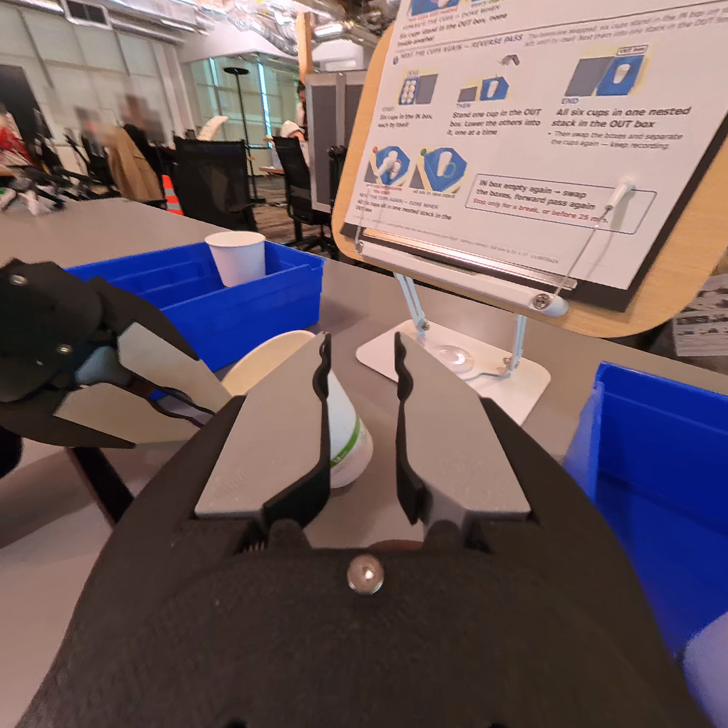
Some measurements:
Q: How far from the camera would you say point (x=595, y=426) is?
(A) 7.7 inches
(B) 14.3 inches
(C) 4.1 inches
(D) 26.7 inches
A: A
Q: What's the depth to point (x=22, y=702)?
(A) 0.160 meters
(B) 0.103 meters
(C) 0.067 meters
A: A
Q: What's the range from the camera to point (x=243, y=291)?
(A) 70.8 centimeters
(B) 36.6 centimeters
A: B
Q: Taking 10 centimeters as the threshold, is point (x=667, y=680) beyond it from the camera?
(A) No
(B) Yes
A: A
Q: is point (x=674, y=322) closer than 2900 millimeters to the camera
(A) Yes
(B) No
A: A
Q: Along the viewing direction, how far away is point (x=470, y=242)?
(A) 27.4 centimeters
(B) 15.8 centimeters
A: A
